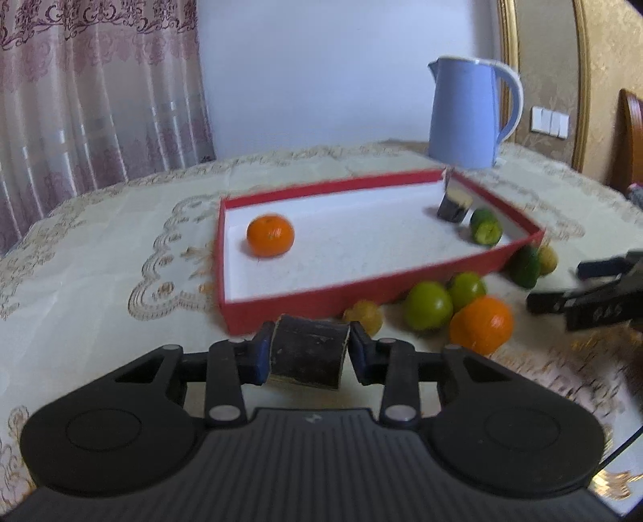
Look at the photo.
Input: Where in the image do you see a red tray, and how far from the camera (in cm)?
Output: (x=306, y=303), 19.5 cm
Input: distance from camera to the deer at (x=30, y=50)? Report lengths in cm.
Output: Can't see any deer.
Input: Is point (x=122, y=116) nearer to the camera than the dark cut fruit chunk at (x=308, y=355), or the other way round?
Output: The dark cut fruit chunk at (x=308, y=355).
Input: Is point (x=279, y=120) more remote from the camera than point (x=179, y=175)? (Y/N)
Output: Y.
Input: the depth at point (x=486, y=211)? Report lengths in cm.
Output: ~28.2 cm.
